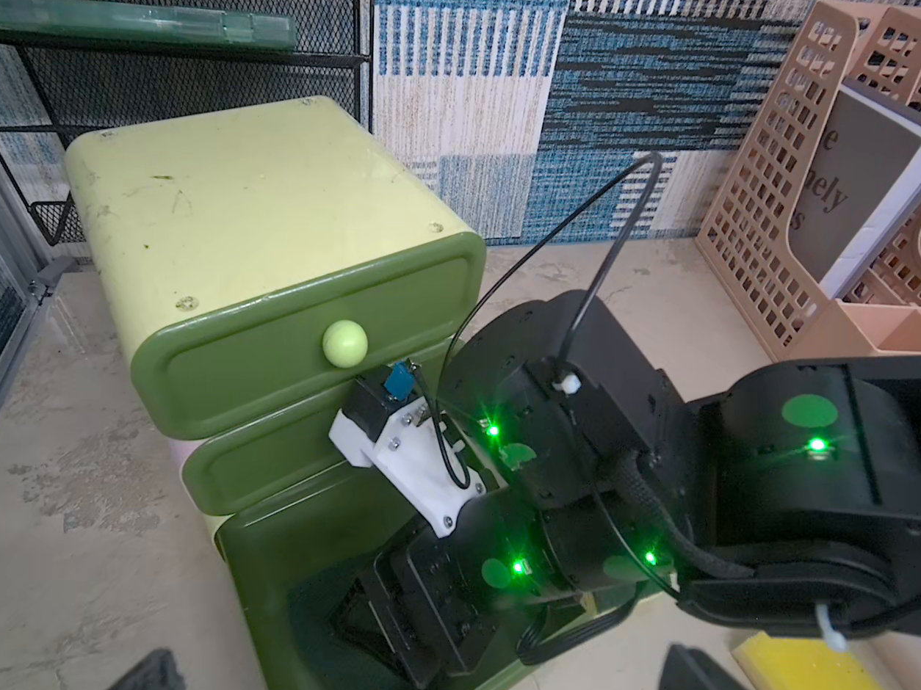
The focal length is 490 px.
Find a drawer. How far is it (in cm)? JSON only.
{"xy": [239, 362], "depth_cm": 25.1}
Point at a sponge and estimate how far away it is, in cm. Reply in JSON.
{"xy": [816, 686], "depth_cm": 33.6}
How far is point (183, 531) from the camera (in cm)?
39.5
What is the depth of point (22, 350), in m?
0.510
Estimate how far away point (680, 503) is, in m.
0.174
